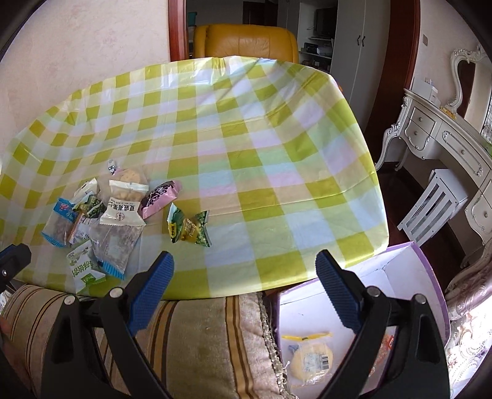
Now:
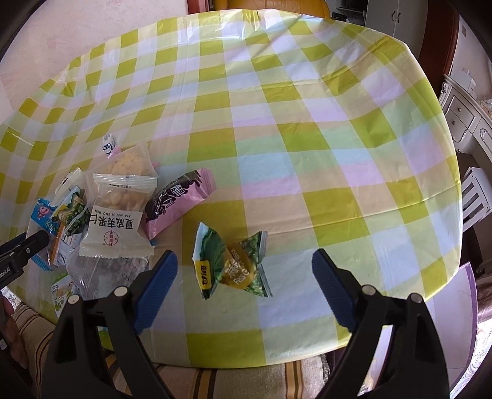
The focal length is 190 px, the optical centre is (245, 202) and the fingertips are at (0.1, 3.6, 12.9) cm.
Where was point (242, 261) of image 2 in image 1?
[193, 222]
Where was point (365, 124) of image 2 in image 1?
[294, 145]
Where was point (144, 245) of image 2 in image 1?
[140, 221]
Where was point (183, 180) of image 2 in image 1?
[164, 184]
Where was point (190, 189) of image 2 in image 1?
[168, 190]
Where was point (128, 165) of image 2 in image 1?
[130, 177]
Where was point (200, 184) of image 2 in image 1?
[173, 187]
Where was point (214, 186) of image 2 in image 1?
[182, 190]
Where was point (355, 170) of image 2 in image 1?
[280, 177]
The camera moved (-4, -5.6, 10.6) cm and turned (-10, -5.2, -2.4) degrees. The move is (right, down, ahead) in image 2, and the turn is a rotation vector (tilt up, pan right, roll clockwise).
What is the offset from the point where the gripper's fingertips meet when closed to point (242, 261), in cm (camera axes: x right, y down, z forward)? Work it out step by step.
In image 1: (193, 222)
Lens distortion: small
Corrected for the turn = (193, 222) rotated by (10, 5.2, 2.4) degrees = (211, 187)
Shift in y = 187 - 261 = -74 px
Pixels from centre = 187 - 202 = -15 px
Depth = (focal length · move down - pixels from centre · move ahead) / shift = (190 · (-5.6) - (-15) · 10.6) / (-74) = (-1064 - (-159)) / (-74) = -905 / (-74) = 12.2 cm
Right of the camera ≈ -0.2 cm
Down from the camera ≈ 4.0 cm
From the fingertips = (right, down, depth) - fingertips = (-0.2, 4.0, 12.2) - (0.1, 3.6, 12.9) = (-0.3, 0.4, -0.7) cm
If I closed now, would that point be between the fingertips? yes
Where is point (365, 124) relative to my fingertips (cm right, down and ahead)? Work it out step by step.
In image 1: (294, 145)
Lens distortion: too large to triangulate
Estimated depth ≈ 22.2 cm
Right of the camera ≈ 17.7 cm
Down from the camera ≈ -11.4 cm
From the fingertips = (right, down, depth) - fingertips = (17.7, -11.4, 22.2) - (0.1, 3.6, 12.9) = (17.6, -15.0, 9.3) cm
If I closed now, would that point be between the fingertips? no
